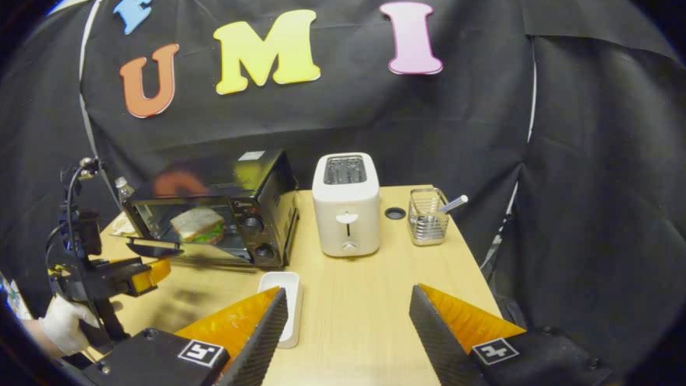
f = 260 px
How far away from the viewer does the oven at (251, 193) sit?
[A] 220 mm
[B] 386 mm
Answer:
[B]
How far away from the viewer does the sandwich at (196, 224) sit?
[A] 241 mm
[B] 474 mm
[C] 934 mm
[D] 122 mm
Answer:
[B]
How far away from the viewer does the white toaster at (345, 213) sit?
[A] 309 mm
[B] 452 mm
[C] 212 mm
Answer:
[B]
How far away from the viewer does the point at (507, 225) sit?
[A] 882 mm
[B] 1698 mm
Answer:
[A]
How far away from the viewer does the point at (209, 204) sit?
[A] 708 mm
[B] 390 mm
[C] 215 mm
[D] 1284 mm
Answer:
[B]
How far away from the viewer does the point at (391, 130) sit?
[A] 753 mm
[B] 369 mm
[C] 180 mm
Answer:
[A]
